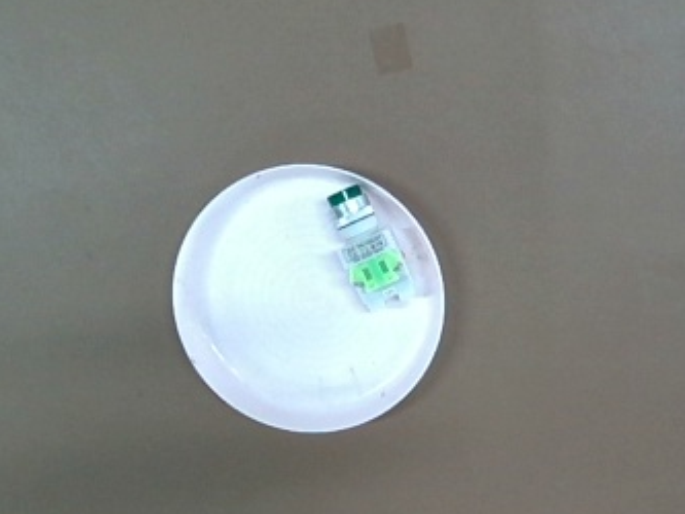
does the surface at <570, 422> sit further than 20 centimeters away from the lens
Yes or no?
Answer: yes
Figure out whether the surface at <17, 397> or the surface at <369, 270> is nearer the camera.
Answer: the surface at <369, 270>
Quick one: depth of the surface at <428, 500>?
Answer: 57.0 centimeters
How far is the surface at <309, 112> from where the picture was taken?
Answer: 55.3 centimeters
How far away does the surface at <410, 391> sit from the point where this was shot?
Answer: 54.5 centimeters
Find the distance between the surface at <202, 292> and the camera.
Answer: 57.2 centimeters
